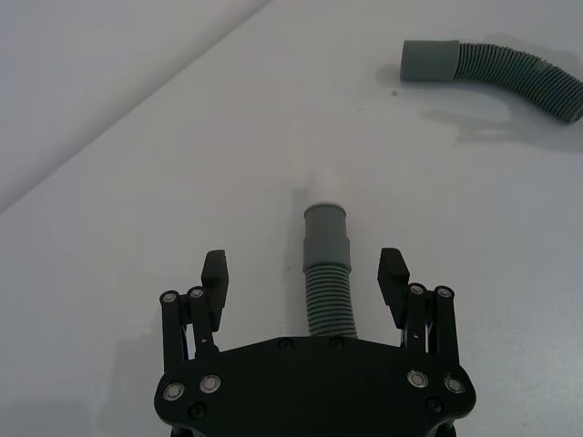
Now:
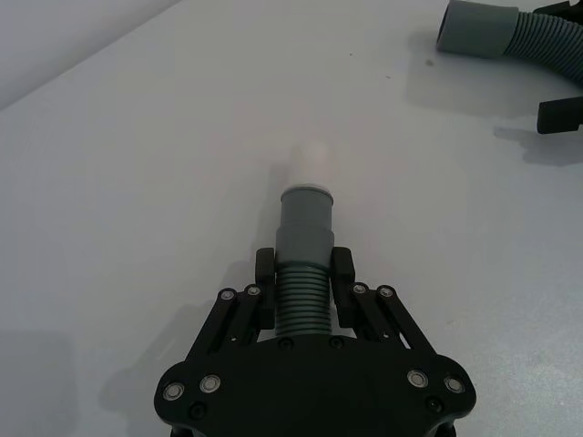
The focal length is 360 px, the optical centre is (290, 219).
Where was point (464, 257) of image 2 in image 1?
[431, 246]
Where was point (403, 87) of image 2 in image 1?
[374, 114]
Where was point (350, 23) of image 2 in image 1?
[326, 66]
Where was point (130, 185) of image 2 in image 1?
[160, 219]
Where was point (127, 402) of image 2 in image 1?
hidden
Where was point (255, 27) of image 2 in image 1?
[249, 79]
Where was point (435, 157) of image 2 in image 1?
[404, 168]
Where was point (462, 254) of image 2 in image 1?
[430, 244]
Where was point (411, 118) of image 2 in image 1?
[382, 139]
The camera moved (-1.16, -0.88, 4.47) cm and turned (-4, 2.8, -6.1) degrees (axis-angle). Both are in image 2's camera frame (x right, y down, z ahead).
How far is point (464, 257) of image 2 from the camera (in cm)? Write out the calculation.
Same point in image 1: (431, 246)
Lens distortion: small
With the camera's turn undone = (431, 246) rotated by (4, -2.8, 6.1) degrees = (408, 234)
Shift in x = 408 − 464 = -56 px
Pixels from centre = 408 − 290 = 118 px
Depth = (focal length × move right − pixels from centre × move ahead) ÷ shift = (360 × (-1.16) − 118 × 4.47) ÷ (-56) = (-417.6 − 527.46) ÷ (-56) = -945.06 ÷ (-56) = 16.9 cm
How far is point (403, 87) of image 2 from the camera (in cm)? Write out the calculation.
Same point in image 1: (374, 114)
Lens distortion: small
With the camera's turn undone = (374, 114) rotated by (4, -2.8, 6.1) degrees = (369, 96)
Shift in x = 369 − 403 = -34 px
Pixels from centre = 369 − 290 = 79 px
Depth = (focal length × move right − pixels from centre × move ahead) ÷ shift = (360 × (-1.16) − 79 × 4.47) ÷ (-34) = (-417.6 − 353.13) ÷ (-34) = -770.73 ÷ (-34) = 22.7 cm
